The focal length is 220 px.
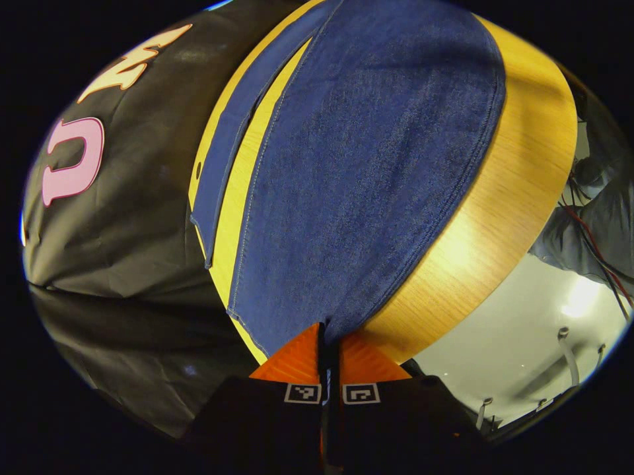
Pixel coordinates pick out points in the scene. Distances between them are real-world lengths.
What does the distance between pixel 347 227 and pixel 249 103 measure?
277 millimetres

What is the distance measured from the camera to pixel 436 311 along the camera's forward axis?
81mm

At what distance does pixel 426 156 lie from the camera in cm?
7.9

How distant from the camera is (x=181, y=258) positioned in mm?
628

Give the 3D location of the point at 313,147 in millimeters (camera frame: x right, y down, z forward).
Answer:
(-3, -71, 135)

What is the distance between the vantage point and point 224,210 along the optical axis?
28.0 cm

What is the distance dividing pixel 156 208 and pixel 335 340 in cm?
65.6

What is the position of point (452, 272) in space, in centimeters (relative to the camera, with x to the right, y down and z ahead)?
(5.7, 1.7, 7.6)

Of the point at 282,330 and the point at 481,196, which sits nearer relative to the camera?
the point at 481,196

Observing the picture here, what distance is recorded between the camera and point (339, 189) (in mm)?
119

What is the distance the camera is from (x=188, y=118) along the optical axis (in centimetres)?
40.6

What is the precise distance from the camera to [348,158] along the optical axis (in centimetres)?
11.3

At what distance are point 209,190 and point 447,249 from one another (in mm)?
384

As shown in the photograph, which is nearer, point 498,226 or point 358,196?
point 498,226

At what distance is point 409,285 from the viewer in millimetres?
91

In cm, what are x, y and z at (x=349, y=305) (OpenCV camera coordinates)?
(1.9, 4.5, 11.7)

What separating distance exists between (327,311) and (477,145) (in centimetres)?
13.5

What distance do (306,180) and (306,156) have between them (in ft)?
0.07

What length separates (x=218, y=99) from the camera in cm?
43.2

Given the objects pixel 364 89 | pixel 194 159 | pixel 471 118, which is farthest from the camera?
pixel 194 159

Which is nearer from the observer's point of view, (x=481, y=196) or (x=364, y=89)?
(x=481, y=196)

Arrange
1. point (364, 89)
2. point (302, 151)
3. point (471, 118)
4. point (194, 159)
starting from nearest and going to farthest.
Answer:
point (471, 118) < point (364, 89) < point (302, 151) < point (194, 159)

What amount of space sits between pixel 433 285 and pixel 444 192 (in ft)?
0.15
